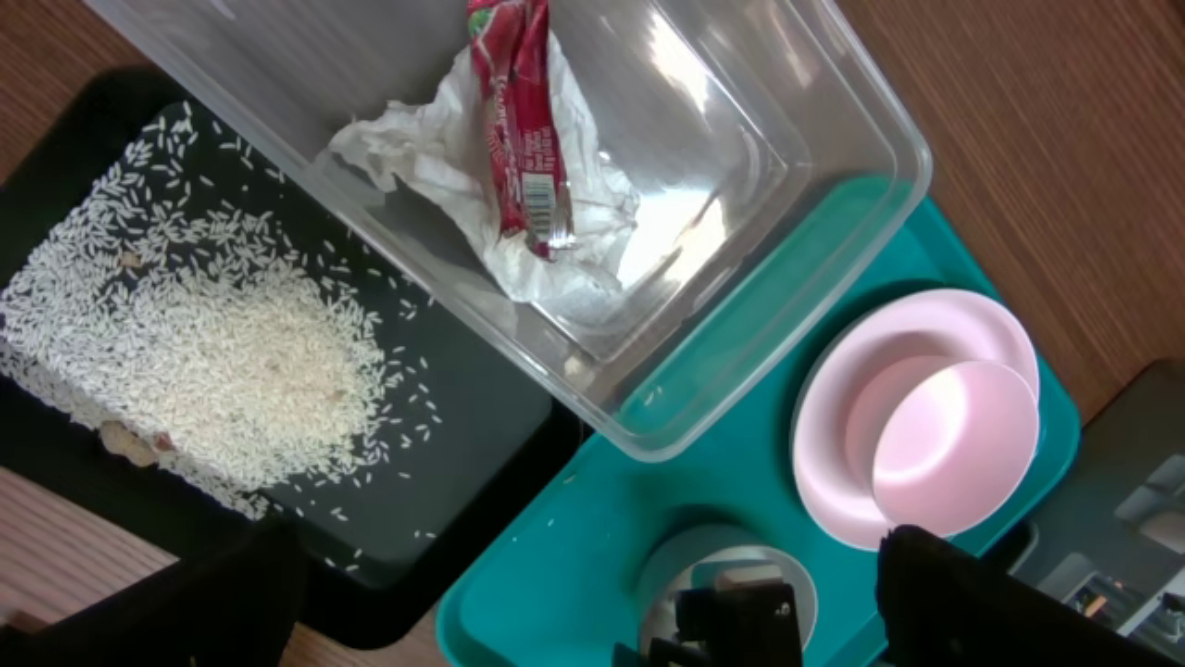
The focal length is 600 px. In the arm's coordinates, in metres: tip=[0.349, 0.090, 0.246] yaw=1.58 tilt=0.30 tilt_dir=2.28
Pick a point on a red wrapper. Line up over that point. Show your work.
Red wrapper: at (541, 212)
Where the gripper would land: (491, 292)
Error right in the image ≈ 0.023 m
Error up in the image ≈ 0.040 m
Image right, in the arm's axes = (cos(yaw), sin(yaw)) = (cos(1.58), sin(1.58)) = (-0.009, 1.000)
Image up, in the arm's axes = (-sin(yaw), cos(yaw)) = (-1.000, -0.009)
Move = error right * image right + error up * image up = 0.023 * (-0.009, 1.000) + 0.040 * (-1.000, -0.009) = (-0.040, 0.023) m
Goal = tip + move = (0.349, 0.090) + (-0.040, 0.023) = (0.309, 0.113) m
Length of the move = sqrt((-0.040)^2 + 0.023^2) = 0.046 m
Already lined up (within 0.02 m)? 0.046 >= 0.02, so no
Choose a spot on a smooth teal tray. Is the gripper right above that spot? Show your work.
Smooth teal tray: at (537, 610)
Where the gripper would land: (491, 292)
Error right in the image ≈ 0.024 m
Error up in the image ≈ -0.221 m
Image right, in the arm's axes = (cos(yaw), sin(yaw)) = (cos(1.58), sin(1.58)) = (-0.009, 1.000)
Image up, in the arm's axes = (-sin(yaw), cos(yaw)) = (-1.000, -0.009)
Move = error right * image right + error up * image up = 0.024 * (-0.009, 1.000) + (-0.221) * (-1.000, -0.009) = (0.221, 0.026) m
Goal = tip + move = (0.349, 0.090) + (0.221, 0.026) = (0.570, 0.116) m
Length of the move = sqrt(0.221^2 + 0.026^2) = 0.223 m
Lined up (within 0.02 m)? 0.223 >= 0.02, so no
